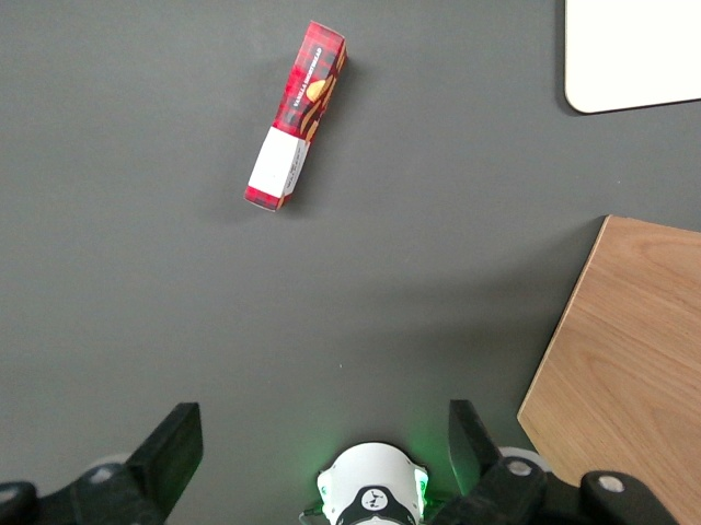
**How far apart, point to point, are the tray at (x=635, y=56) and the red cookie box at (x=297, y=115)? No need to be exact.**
448 mm.

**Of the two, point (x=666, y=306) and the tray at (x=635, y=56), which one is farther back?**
The tray at (x=635, y=56).

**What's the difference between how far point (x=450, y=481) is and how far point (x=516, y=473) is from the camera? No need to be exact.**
611 mm.

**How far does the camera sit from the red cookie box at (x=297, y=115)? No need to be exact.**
475 mm.

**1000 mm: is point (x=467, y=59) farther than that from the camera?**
Nope.

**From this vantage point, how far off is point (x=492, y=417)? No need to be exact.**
680 mm.

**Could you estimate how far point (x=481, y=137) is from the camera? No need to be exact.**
576 mm.

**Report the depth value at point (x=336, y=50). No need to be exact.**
464 mm.

